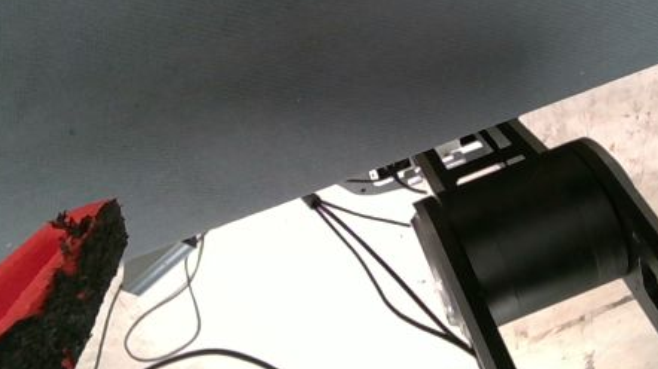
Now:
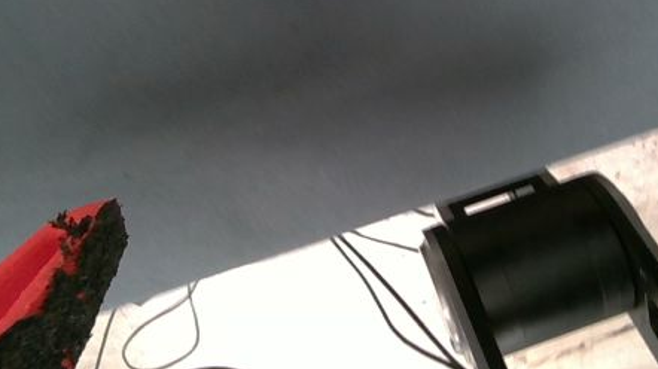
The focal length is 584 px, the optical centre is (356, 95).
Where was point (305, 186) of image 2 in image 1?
[266, 139]
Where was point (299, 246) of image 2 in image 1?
[265, 204]
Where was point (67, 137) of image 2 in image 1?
[0, 89]
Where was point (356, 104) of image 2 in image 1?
[313, 46]
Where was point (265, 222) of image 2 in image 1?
[226, 179]
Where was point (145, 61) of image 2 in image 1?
[76, 1]
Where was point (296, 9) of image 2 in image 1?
out of view
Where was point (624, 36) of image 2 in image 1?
out of view
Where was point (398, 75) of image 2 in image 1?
[355, 12]
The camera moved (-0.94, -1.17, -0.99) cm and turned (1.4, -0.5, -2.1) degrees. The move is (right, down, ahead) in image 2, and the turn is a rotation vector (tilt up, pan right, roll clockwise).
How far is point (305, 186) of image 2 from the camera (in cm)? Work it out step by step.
Match in image 1: (266, 139)
Lens distortion: small
Corrected for the turn = (266, 139) rotated by (-1.4, 0.5, 2.1) degrees = (269, 150)
Disparity in x = 269 - 305 = -36 px
Pixels from centre = 269 - 356 = -87 px
Depth = (focal length * move right - pixels from centre * move ahead) / disparity = (584 * (-0.94) - (-87) * (-0.99)) / (-36) = (-548.96 - 86.13) / (-36) = -635.09 / (-36) = 17.6 cm
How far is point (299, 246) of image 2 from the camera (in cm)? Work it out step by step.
Match in image 1: (265, 204)
Lens distortion: small
Corrected for the turn = (265, 204) rotated by (-1.4, 0.5, 2.1) degrees = (266, 215)
Disparity in x = 266 - 299 = -33 px
Pixels from centre = 266 - 356 = -90 px
Depth = (focal length * move right - pixels from centre * move ahead) / disparity = (584 * (-0.94) - (-90) * (-0.99)) / (-33) = (-548.96 - 89.1) / (-33) = -638.06 / (-33) = 19.3 cm
